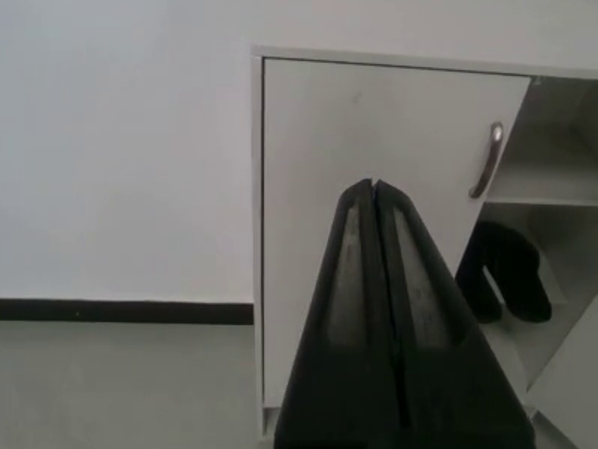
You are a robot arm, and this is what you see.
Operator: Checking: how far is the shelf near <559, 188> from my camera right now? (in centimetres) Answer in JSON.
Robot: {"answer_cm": 54.6}
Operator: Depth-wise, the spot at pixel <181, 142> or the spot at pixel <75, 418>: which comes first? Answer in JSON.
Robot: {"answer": "spot at pixel <181, 142>"}
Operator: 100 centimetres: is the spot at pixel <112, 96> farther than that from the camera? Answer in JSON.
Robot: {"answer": false}
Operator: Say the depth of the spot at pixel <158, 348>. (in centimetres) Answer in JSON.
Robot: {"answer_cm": 93.4}
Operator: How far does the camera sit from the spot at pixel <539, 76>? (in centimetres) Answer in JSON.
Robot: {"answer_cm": 37.5}
